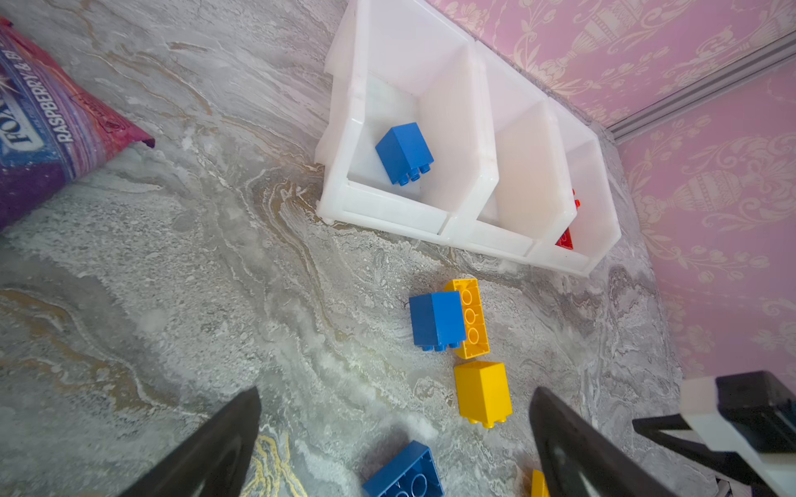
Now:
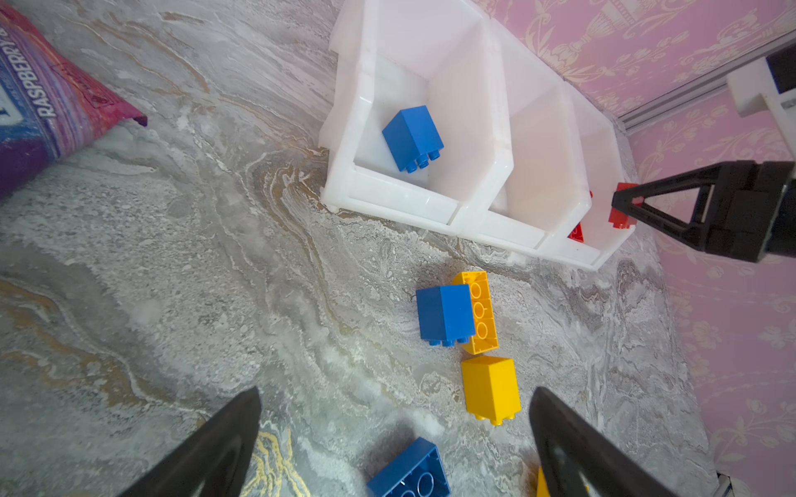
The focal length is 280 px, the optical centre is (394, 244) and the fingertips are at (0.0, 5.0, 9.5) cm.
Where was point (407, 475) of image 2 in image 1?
[401, 476]
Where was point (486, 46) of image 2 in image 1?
[471, 66]
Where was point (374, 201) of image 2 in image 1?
[367, 213]
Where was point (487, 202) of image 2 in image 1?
[475, 212]
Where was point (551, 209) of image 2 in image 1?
[538, 218]
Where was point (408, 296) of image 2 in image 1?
[401, 303]
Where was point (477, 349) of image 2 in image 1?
[469, 354]
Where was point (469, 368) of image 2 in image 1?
[461, 372]
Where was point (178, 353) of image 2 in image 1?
[182, 359]
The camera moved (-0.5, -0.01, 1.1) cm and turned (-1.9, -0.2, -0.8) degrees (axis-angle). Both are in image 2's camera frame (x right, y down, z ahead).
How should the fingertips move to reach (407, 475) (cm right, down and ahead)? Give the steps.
Same point in image 1: (401, 476)
Lens distortion: small
Corrected for the turn = (401, 476) rotated by (1.9, 0.2, 0.8) degrees = (399, 461)
Disparity in y = 461 - 475 = -14 px
Pixels from centre = 461 - 244 = 217 px
Depth = (focal length * move down - pixels from centre * move ahead) / disparity = (280 * (-0.01) - 217 * 1.1) / (-14) = (-2.8 - 238.7) / (-14) = -241.5 / (-14) = 17.2 cm
Right of the camera ~ 0.8 cm
Down from the camera ~ 13.3 cm
Offset = (right, down, depth) - fingertips = (0.8, 13.3, 17.2) - (0.0, 5.0, 9.5) = (0.8, 8.3, 7.7) cm
Between the fingers? no
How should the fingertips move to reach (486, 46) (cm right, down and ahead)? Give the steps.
Same point in image 1: (471, 66)
Lens distortion: small
Corrected for the turn = (471, 66) rotated by (1.9, 0.2, 0.8) degrees = (476, 54)
Disparity in x = 476 - 486 = -10 px
Pixels from centre = 476 - 394 = 82 px
Depth = (focal length * move right - pixels from centre * move ahead) / disparity = (280 * (-0.5) - 82 * 1.1) / (-10) = (-140 - 90.2) / (-10) = -230.2 / (-10) = 23.0 cm
Right of the camera ~ 7.5 cm
Down from the camera ~ -15.3 cm
Offset = (right, down, depth) - fingertips = (7.5, -15.3, 23.0) - (0.0, 5.0, 9.5) = (7.5, -20.3, 13.5) cm
Between the fingers? no
